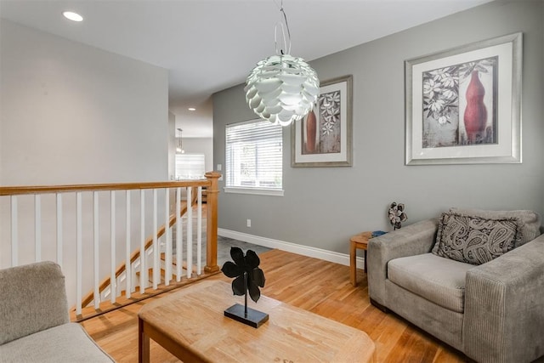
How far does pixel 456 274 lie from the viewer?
1.80 metres

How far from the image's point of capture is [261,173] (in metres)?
4.29

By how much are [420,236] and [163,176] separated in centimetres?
322

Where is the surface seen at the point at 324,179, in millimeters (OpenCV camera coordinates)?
(655, -21, 3475)

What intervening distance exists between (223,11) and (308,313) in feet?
8.16

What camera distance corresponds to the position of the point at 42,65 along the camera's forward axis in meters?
2.81

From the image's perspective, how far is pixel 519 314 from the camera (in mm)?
1455

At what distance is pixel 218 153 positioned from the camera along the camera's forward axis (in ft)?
16.1

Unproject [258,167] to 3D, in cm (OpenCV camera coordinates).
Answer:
(-20, -21, 431)

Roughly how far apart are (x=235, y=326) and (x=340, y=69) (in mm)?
3024

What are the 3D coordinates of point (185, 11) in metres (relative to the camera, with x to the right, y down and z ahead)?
(-0.76, -1.51, 2.46)

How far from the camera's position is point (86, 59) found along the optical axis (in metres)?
3.12

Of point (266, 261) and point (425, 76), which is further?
point (266, 261)

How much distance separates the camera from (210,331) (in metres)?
1.16

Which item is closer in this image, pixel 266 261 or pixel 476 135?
pixel 476 135

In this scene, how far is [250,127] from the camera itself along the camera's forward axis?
4379mm

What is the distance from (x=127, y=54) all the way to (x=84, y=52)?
0.45 metres

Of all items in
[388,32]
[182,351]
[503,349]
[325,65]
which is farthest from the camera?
[325,65]

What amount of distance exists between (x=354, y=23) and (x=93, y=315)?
11.0 feet

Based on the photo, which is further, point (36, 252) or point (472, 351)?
point (36, 252)

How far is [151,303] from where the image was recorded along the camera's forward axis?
1.42m

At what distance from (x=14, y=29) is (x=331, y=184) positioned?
360cm

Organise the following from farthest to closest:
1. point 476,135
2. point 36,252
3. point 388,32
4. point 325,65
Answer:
1. point 325,65
2. point 388,32
3. point 476,135
4. point 36,252
